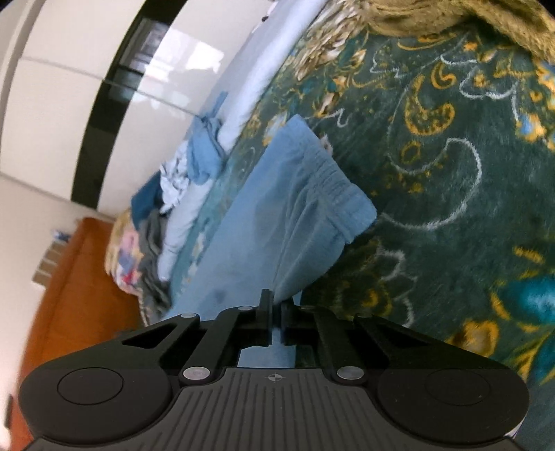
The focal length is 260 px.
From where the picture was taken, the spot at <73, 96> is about 126 centimeters away.
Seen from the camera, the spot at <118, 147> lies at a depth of 162 centimeters.
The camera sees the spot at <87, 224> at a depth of 156 centimeters.
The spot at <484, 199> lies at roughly 10 centimeters from the camera.
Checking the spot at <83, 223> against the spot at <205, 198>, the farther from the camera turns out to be the spot at <83, 223>.
